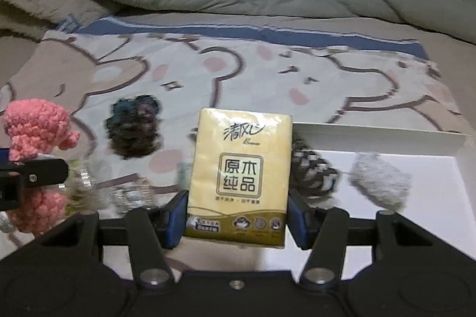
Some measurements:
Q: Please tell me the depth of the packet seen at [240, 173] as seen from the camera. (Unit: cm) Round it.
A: roughly 12 centimeters
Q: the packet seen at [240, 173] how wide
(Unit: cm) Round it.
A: roughly 4 centimeters
